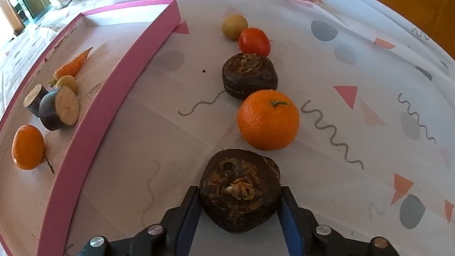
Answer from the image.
### How wide does the dark wrinkled fruit seen at [240, 181] measure? Round it. Tell me briefly.
Roughly 4cm.

### I want the one farther from the camera, the small pale round fruit seen at [234, 24] or the dark wrinkled fruit seen at [240, 181]. Tell me briefly.
The small pale round fruit, by depth.

### What's the camera depth reading for the short orange carrot seen at [70, 68]? Round it. Tell me briefly.
Estimated at 15cm.

### Measure the short orange carrot seen at [70, 68] to the dark wrinkled fruit seen at [240, 181], straight line. Round it. Tell me briefly.
~21cm

